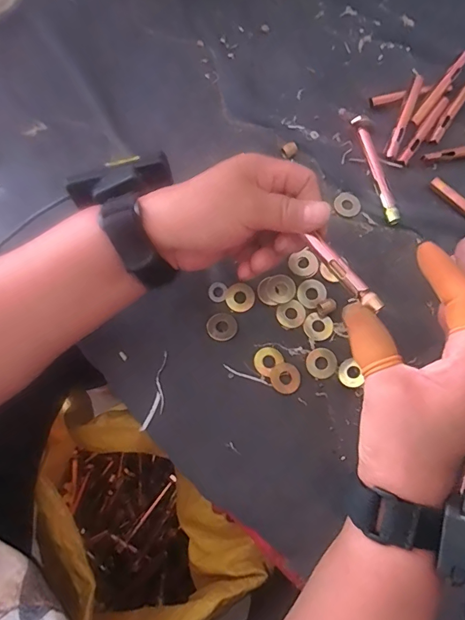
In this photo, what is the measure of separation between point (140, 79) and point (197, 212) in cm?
24.1

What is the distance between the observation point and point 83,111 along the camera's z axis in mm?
401

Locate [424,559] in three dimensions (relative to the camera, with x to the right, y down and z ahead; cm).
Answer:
(9.7, 12.6, 21.0)

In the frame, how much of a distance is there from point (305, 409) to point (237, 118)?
0.280 m

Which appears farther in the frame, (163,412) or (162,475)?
(162,475)

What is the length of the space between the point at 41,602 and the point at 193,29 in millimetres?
502

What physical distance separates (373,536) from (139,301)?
0.237 metres

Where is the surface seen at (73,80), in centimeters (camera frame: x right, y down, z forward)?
(-14.9, -21.7, 40.1)

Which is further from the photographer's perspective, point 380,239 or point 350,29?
point 350,29

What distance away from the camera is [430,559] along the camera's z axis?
0.209 metres

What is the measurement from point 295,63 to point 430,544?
421 mm

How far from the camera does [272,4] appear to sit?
1.425 ft

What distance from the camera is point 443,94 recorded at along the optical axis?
1.290ft

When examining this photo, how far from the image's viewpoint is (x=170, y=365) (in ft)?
1.108

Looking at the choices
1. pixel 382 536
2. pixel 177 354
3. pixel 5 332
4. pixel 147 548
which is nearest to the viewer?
pixel 382 536

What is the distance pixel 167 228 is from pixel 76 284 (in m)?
0.069

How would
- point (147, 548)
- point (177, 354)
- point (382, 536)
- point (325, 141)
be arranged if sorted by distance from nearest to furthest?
point (382, 536) → point (177, 354) → point (325, 141) → point (147, 548)

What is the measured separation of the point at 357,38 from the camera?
42.0 centimetres

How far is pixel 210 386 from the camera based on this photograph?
333mm

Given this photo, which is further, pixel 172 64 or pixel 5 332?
pixel 172 64

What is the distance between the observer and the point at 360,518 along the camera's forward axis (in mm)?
226

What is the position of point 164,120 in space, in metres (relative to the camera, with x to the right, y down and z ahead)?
(-0.066, -0.183, 0.407)

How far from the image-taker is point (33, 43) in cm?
39.5
